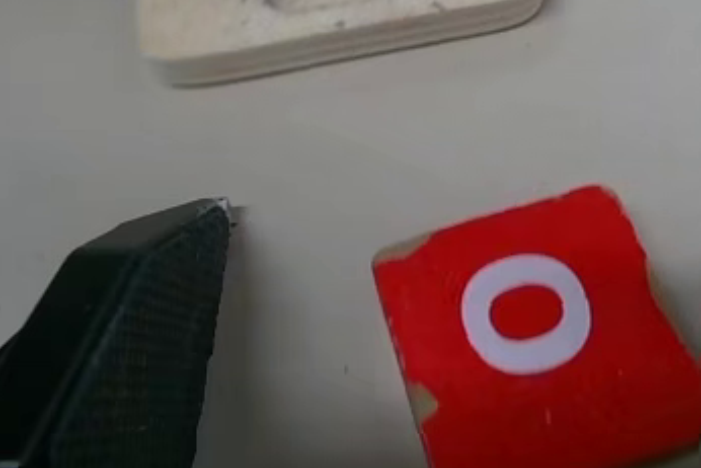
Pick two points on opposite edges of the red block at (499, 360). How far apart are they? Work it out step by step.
True span ~ 2.9 cm
Edges: (407, 389), (659, 312)
Apparent span = sqrt((659 - 407)**2 + (389 - 312)**2) = 264 px
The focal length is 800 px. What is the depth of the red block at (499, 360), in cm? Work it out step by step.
Distance = focal length * true span / apparent span = 800 * 2.9 / 264 = 8.8 cm
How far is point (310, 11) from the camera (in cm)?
11.3
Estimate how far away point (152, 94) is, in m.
0.112
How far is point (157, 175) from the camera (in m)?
0.105
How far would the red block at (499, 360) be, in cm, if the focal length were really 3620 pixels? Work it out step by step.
Distance = focal length * true span / apparent span = 3620 * 2.9 / 264 = 39.8 cm
